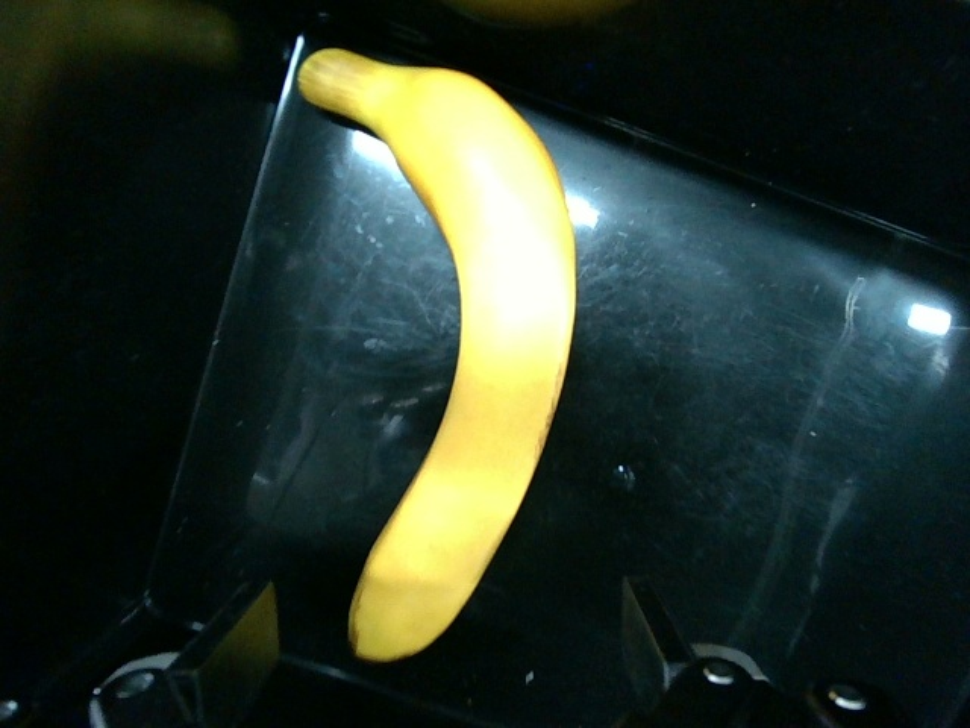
Q: Robot, how far are your fingertips from the yellow banana located at (x=502, y=349) (centimetres)? Answer in JSON.
A: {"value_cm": 6.9}
Q: Could you tell me how far to the left or right the black box located at (x=729, y=423) is from the fingers (centimetres)? Answer in JSON. Use signs: + is right.
A: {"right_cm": 9.4}
Q: From the end effector's own viewpoint, up or down to point at the black box located at (x=729, y=423)? Answer in JSON.
A: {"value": "up"}
Q: If we only count the gripper's forward direction, how far is the black box located at (x=729, y=423) from the fingertips (centimetres)? Answer in JSON.
A: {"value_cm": 4.4}
